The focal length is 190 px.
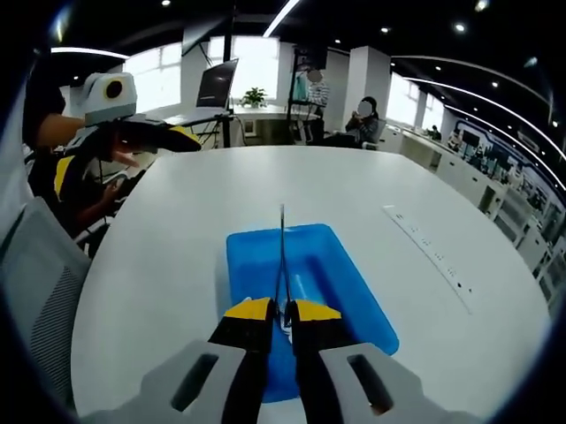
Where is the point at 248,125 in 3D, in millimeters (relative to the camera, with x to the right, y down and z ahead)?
(-670, -1733, 3259)

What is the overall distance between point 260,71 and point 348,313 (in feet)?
14.667

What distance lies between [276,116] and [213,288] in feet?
6.795

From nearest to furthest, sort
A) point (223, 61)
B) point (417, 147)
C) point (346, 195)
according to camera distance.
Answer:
point (346, 195)
point (223, 61)
point (417, 147)

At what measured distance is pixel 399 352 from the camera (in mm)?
133

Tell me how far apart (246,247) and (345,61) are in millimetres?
5146

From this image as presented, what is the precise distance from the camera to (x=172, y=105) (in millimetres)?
3092

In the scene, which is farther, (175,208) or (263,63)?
(263,63)

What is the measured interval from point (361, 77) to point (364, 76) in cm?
11.5

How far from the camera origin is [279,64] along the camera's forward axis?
3167 millimetres

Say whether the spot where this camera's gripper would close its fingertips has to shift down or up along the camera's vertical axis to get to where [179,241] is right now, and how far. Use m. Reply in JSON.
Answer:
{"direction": "up", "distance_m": 0.023}

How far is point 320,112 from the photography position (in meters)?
2.050

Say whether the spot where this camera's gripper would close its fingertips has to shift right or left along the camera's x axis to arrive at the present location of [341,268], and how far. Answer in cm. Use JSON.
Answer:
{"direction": "right", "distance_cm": 5.9}

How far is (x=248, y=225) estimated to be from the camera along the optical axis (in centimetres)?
29.3

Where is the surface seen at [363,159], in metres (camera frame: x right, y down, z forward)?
(0.306, -0.218, 0.653)

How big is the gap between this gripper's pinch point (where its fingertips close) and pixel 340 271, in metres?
0.088

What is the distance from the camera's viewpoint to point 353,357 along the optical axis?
50mm

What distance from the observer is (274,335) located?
156 mm

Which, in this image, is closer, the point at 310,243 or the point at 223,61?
the point at 310,243

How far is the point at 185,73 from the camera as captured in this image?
9.060 ft

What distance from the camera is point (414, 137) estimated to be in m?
2.281

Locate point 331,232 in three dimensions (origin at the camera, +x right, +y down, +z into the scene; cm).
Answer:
(5.6, 2.0, 21.4)

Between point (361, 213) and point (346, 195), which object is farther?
point (346, 195)

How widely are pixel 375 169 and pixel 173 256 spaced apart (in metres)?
0.626

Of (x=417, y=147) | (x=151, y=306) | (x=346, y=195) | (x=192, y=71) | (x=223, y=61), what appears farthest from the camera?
(x=192, y=71)

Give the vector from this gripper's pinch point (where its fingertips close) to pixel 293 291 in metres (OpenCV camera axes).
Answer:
(0.007, 0.024, 0.076)

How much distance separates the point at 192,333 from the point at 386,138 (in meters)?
3.347
